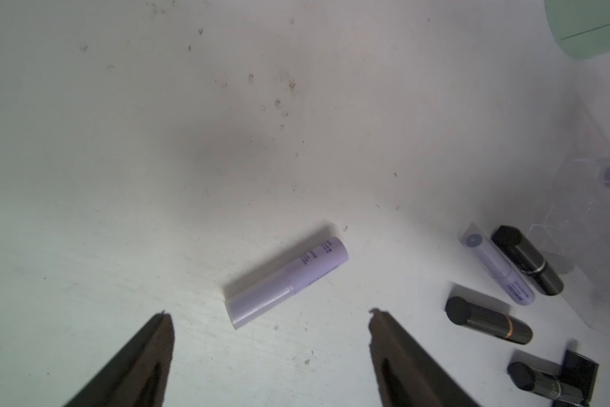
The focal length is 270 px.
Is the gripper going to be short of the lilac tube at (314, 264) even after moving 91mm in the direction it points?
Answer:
No.
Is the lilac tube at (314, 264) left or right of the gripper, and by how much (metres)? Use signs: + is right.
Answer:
+0.025
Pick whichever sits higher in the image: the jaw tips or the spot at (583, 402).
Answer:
The jaw tips.
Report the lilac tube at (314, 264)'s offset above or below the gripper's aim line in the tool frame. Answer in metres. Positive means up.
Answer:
-0.034
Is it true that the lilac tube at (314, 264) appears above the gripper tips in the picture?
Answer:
Yes.
